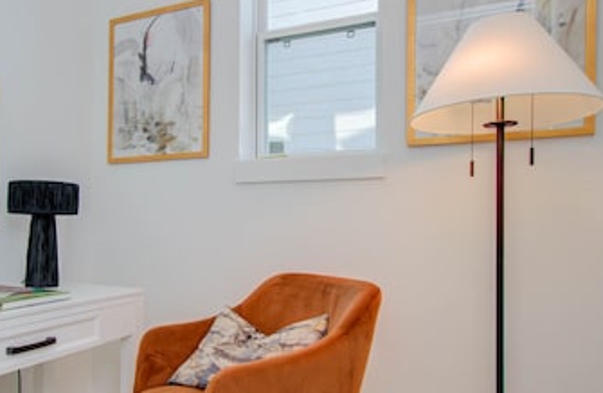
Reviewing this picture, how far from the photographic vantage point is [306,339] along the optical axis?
59.7 inches

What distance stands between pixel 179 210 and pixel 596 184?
1568mm

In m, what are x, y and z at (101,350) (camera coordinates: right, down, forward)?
(-1.01, 0.78, 2.32)

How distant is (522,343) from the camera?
1.78 m

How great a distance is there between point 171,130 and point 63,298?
0.99 metres

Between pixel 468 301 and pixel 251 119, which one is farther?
pixel 251 119

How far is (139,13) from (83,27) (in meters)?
0.31

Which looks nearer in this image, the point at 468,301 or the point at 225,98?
the point at 468,301

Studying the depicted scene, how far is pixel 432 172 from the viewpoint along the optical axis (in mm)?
1889

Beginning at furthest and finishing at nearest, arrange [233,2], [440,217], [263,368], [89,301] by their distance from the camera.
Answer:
[233,2], [440,217], [89,301], [263,368]

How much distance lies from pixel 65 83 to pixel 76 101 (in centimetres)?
10

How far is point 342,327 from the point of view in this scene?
1366 millimetres

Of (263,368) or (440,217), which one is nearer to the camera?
(263,368)

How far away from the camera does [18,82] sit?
79.2 inches

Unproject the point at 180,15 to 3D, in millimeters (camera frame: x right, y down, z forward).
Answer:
(-574, -840, 2268)

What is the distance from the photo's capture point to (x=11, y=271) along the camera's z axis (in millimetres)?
1933

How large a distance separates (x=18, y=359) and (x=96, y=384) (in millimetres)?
1149

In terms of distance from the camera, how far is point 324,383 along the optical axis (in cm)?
132

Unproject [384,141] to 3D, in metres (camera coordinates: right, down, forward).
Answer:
(0.30, -0.20, 1.96)

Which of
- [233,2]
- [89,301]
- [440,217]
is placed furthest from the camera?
[233,2]

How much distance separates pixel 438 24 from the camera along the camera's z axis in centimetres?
191

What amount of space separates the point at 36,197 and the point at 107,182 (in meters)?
0.62

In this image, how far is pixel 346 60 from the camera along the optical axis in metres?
2.21
